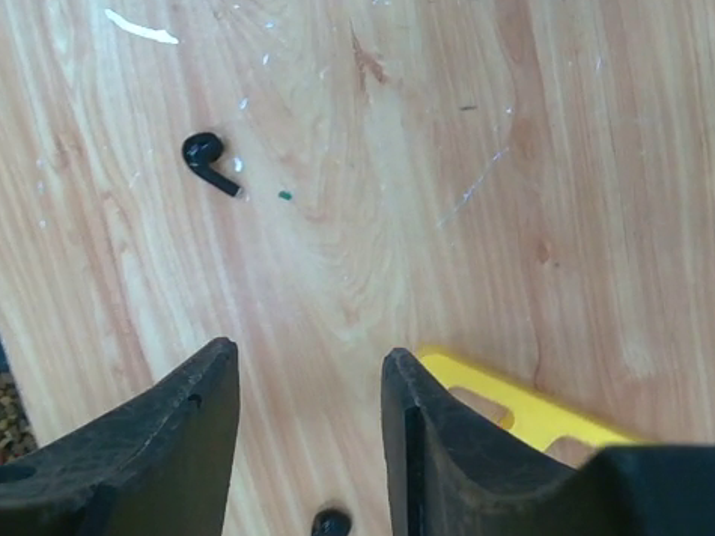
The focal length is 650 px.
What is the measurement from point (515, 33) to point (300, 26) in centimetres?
9.1

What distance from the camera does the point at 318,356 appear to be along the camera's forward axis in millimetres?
304

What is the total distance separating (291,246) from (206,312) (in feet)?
0.169

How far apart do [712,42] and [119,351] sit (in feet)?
0.971

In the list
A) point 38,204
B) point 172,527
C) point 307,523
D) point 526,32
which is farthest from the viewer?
point 307,523

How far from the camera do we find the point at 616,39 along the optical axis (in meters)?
0.273

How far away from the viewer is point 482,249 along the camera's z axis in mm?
292

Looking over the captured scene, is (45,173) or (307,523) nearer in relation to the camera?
(45,173)

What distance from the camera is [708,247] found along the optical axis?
0.287 metres

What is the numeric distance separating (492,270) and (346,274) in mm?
66

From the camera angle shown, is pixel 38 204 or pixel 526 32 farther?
pixel 38 204

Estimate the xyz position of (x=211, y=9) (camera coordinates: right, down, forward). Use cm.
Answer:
(-6.3, -11.1, 27.7)

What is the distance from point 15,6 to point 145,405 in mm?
251

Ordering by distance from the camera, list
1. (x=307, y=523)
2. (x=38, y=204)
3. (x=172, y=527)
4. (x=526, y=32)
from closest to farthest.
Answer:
1. (x=172, y=527)
2. (x=526, y=32)
3. (x=38, y=204)
4. (x=307, y=523)

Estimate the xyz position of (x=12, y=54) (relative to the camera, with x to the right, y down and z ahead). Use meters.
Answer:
(-0.155, -0.095, 0.284)

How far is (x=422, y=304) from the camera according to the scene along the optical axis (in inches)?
11.71

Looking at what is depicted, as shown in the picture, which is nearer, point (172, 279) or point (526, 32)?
point (526, 32)

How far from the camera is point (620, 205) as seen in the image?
286mm

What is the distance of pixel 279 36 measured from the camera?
278 mm

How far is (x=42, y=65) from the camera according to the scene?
0.932ft

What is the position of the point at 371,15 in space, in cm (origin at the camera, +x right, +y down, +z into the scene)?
(0.5, -10.7, 27.5)

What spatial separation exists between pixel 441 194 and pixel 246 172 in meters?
0.088

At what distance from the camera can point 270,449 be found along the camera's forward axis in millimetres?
314
